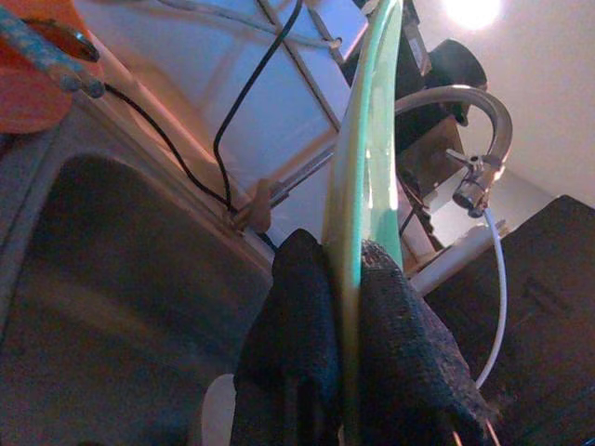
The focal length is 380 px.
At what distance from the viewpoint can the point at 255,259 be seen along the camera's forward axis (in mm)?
545

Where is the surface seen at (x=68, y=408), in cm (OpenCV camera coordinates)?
(-22.6, 17.8, 37.4)

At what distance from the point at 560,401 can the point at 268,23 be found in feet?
1.97

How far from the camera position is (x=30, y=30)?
0.471 feet

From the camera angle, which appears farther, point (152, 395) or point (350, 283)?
point (152, 395)

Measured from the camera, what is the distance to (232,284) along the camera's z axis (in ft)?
1.75

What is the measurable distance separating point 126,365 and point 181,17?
1.356ft

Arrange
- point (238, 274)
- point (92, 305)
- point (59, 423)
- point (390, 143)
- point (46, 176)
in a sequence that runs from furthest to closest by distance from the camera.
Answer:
point (238, 274)
point (92, 305)
point (59, 423)
point (46, 176)
point (390, 143)

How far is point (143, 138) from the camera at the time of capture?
436mm

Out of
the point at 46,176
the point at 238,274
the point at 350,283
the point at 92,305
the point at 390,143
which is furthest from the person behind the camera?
the point at 238,274

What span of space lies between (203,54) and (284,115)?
13.1 cm

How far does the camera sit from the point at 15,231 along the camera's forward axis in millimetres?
194

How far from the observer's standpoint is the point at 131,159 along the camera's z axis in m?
0.38

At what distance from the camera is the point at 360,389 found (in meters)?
0.07

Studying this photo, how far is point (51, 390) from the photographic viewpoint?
1.218 feet

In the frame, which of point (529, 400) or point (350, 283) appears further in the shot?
point (529, 400)

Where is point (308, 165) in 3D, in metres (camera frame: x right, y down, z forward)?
(0.015, -0.084, 0.514)

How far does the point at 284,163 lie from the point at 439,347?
0.51 m

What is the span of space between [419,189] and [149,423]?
55.1cm

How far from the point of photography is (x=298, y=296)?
2.67 inches

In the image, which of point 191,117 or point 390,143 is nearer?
point 390,143

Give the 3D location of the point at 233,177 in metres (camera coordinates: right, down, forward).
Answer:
(-0.092, -0.072, 0.549)

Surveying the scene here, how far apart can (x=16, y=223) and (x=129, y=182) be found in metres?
0.19
